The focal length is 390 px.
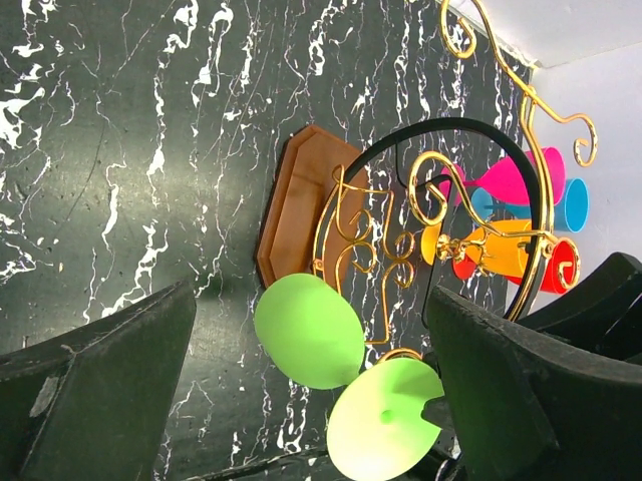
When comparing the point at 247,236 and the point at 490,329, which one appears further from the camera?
the point at 247,236

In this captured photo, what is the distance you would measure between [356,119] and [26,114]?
0.382 meters

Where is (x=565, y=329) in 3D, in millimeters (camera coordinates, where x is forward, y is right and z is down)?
(200, 129, 44)

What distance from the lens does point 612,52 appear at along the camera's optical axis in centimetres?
75.8

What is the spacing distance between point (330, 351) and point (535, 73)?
87.5 cm

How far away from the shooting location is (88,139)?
363 mm

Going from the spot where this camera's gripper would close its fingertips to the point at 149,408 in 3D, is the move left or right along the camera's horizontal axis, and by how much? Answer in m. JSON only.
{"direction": "left", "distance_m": 0.044}

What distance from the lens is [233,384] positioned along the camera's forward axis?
463mm

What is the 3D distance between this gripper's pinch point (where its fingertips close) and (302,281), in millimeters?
189

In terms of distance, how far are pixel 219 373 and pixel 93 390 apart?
15.50 inches

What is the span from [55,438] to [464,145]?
0.740 m

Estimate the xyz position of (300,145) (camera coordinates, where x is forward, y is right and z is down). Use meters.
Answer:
(0.487, -0.016, -0.121)

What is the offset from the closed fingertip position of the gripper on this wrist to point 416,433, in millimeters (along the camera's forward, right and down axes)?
(73, 61, 90)

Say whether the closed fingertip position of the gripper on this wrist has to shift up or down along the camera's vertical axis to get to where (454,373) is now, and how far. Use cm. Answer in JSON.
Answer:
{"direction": "down", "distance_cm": 2.1}

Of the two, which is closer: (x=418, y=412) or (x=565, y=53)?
(x=418, y=412)

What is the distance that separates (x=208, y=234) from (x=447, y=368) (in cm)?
35.3

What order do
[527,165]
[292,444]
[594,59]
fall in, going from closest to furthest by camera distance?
[527,165], [292,444], [594,59]

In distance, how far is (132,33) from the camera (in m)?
0.380

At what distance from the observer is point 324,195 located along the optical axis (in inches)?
20.09

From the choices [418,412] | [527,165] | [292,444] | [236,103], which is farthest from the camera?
[292,444]

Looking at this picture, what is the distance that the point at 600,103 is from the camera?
0.760m

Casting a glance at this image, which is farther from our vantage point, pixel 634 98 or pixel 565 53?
pixel 565 53

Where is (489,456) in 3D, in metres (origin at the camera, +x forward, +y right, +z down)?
(0.095, 0.043, 0.052)

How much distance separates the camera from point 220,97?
0.435 m

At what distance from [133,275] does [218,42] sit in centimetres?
26.7

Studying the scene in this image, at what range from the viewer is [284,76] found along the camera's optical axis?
1.578 feet

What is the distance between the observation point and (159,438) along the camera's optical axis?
118mm
